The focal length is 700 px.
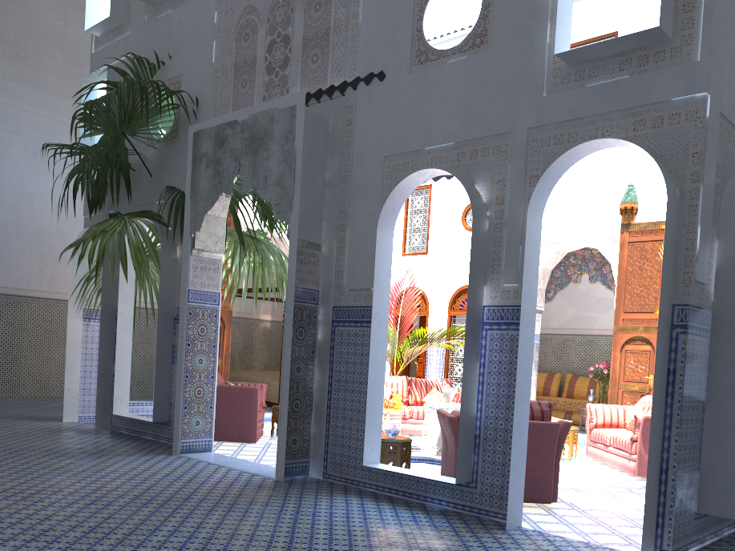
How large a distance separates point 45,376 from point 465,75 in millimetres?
7530

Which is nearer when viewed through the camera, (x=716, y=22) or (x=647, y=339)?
(x=716, y=22)

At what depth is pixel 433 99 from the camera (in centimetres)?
412

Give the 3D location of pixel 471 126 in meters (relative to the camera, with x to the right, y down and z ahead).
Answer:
(0.55, -0.78, 3.91)

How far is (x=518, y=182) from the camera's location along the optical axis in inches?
144

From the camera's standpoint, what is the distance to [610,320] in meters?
10.4

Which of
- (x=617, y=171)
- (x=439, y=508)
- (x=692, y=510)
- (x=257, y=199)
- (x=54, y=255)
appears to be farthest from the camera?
(x=54, y=255)

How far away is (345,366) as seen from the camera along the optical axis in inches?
171

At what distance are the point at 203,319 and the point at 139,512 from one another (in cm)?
216

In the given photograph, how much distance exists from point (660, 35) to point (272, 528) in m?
2.75

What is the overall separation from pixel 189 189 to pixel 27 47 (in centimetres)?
568

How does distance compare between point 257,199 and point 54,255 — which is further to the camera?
point 54,255

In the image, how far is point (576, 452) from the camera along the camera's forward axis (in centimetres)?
666

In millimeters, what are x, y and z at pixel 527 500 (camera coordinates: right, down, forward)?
(1021, 1421, 4323)

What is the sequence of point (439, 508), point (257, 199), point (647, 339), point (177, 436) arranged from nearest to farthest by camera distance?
1. point (439, 508)
2. point (177, 436)
3. point (257, 199)
4. point (647, 339)

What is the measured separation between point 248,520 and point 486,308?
1.62 m

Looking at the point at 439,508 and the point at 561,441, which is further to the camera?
the point at 561,441

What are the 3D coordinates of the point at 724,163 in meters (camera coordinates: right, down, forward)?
(1.62, -0.50, 3.33)

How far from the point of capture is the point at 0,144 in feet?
29.7

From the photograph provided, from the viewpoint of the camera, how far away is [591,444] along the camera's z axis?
22.3 ft

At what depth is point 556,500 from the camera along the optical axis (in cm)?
439

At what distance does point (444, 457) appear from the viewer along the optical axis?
4.80 metres

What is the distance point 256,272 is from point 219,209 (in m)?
2.00
